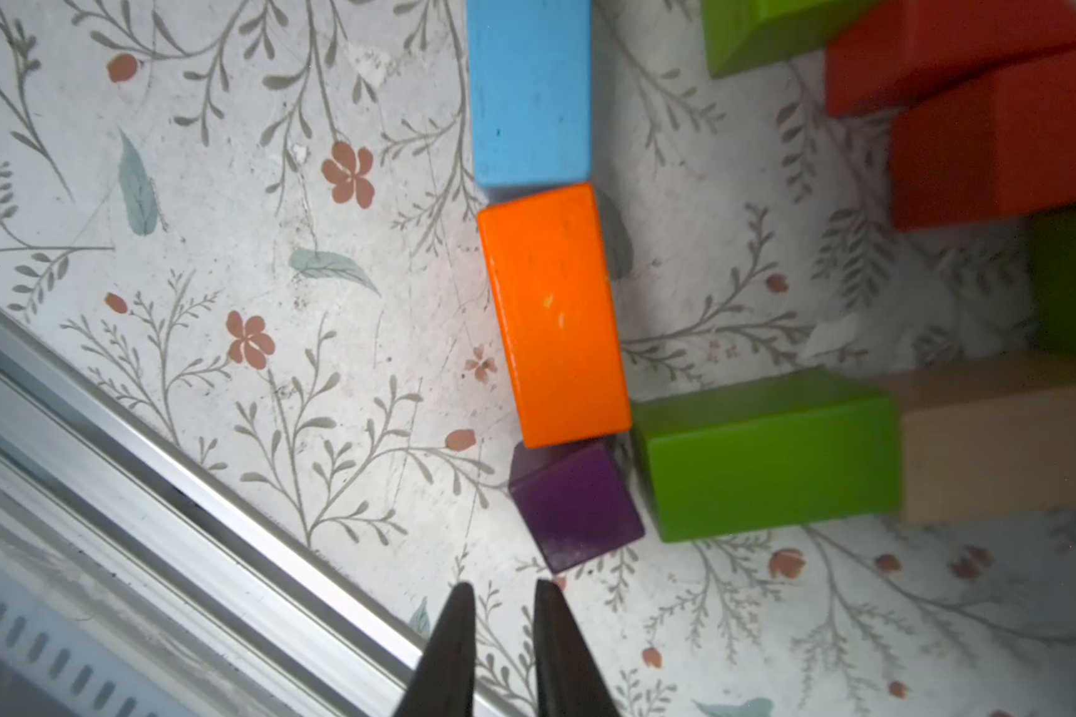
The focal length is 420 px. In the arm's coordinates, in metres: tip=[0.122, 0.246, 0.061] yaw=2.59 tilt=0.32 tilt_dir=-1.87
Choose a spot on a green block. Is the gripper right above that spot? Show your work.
Green block: pixel (772, 452)
Spot straight below the gripper: (523, 497)
Error right in the picture: about 0.065 m
Error up in the picture: about 0.030 m
Picture right, in the arm's axes = (cos(yaw), sin(yaw)) = (cos(2.59), sin(2.59)) = (-0.852, 0.524)
Picture up, in the arm's axes = (-sin(yaw), cos(yaw)) = (-0.524, -0.852)
Move = error right * picture right + error up * picture up = 0.065 * (-0.852, 0.524) + 0.030 * (-0.524, -0.852) = (-0.071, 0.009) m
Goal = tip + move = (0.122, 0.246) + (-0.071, 0.009) = (0.051, 0.255) m
Length of the move = sqrt((-0.071)^2 + 0.009^2) = 0.072 m
Lined up (within 0.02 m)? 0.072 >= 0.02, so no
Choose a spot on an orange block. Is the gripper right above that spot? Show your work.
Orange block: pixel (542, 236)
Spot straight below the gripper: (523, 497)
Error right in the picture: about 0.005 m
Error up in the picture: about 0.079 m
Picture right, in the arm's axes = (cos(yaw), sin(yaw)) = (cos(2.59), sin(2.59)) = (-0.852, 0.524)
Picture up, in the arm's axes = (-sin(yaw), cos(yaw)) = (-0.524, -0.852)
Move = error right * picture right + error up * picture up = 0.005 * (-0.852, 0.524) + 0.079 * (-0.524, -0.852) = (-0.046, -0.065) m
Goal = tip + move = (0.122, 0.246) + (-0.046, -0.065) = (0.076, 0.181) m
Length of the move = sqrt((-0.046)^2 + (-0.065)^2) = 0.080 m
Lined up (within 0.02 m)? 0.080 >= 0.02, so no
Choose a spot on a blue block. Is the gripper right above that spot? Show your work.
Blue block: pixel (530, 37)
Spot straight below the gripper: (523, 497)
Error right in the picture: about 0.002 m
Error up in the picture: about 0.120 m
Picture right, in the arm's axes = (cos(yaw), sin(yaw)) = (cos(2.59), sin(2.59)) = (-0.852, 0.524)
Picture up, in the arm's axes = (-sin(yaw), cos(yaw)) = (-0.524, -0.852)
Move = error right * picture right + error up * picture up = 0.002 * (-0.852, 0.524) + 0.120 * (-0.524, -0.852) = (-0.065, -0.101) m
Goal = tip + move = (0.122, 0.246) + (-0.065, -0.101) = (0.057, 0.145) m
Length of the move = sqrt((-0.065)^2 + (-0.101)^2) = 0.120 m
Lined up (within 0.02 m)? 0.120 >= 0.02, so no
